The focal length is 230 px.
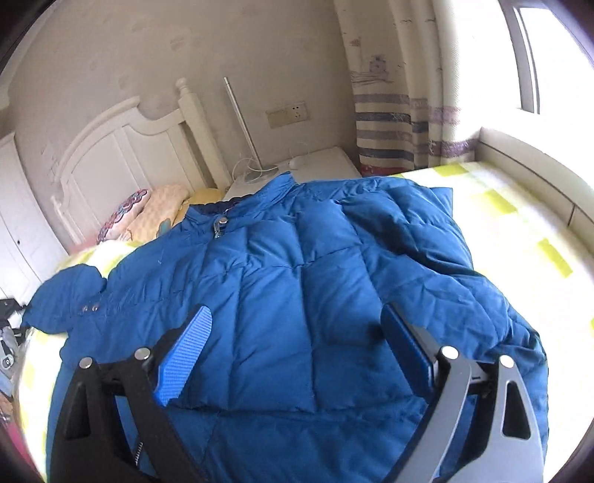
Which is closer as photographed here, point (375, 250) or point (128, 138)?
point (375, 250)

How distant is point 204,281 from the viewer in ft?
0.70

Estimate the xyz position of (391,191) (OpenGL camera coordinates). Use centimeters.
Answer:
(10.4, 5.9, -22.9)

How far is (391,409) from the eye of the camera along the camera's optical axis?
3.55 inches

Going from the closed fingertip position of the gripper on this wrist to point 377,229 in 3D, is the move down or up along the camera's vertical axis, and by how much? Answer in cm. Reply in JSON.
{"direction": "up", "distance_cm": 5.2}

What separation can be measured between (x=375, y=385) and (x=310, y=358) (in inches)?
1.72

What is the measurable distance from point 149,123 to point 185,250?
0.98 metres

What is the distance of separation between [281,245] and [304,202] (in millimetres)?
76

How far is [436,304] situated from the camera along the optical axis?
123mm

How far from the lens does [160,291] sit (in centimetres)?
23.0

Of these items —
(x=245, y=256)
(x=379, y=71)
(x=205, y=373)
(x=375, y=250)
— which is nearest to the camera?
(x=205, y=373)

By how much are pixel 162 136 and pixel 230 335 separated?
1.10m

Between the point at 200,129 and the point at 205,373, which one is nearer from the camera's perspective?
the point at 205,373

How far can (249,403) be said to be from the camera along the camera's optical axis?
0.11 m

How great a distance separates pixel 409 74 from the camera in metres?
0.38

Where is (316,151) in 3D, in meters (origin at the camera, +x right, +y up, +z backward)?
(0.096, 0.434, -0.987)

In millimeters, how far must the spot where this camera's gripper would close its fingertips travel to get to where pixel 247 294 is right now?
76

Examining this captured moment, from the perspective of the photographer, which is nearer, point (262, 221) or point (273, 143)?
point (262, 221)

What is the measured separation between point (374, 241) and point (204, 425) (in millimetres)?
195

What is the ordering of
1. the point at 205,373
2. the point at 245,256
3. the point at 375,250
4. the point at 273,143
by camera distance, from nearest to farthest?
the point at 205,373 → the point at 375,250 → the point at 245,256 → the point at 273,143

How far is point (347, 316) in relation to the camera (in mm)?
144

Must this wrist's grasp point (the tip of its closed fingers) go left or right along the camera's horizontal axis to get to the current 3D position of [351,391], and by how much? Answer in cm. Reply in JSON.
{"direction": "right", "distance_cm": 2.9}

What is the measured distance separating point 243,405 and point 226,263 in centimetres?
14.1

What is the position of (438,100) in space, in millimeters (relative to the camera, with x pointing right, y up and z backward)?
(236, 240, -266)

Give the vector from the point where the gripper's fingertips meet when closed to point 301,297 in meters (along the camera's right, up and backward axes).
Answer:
(0.003, -0.003, -0.043)

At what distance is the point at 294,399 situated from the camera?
0.11 meters

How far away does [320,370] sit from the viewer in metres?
0.12
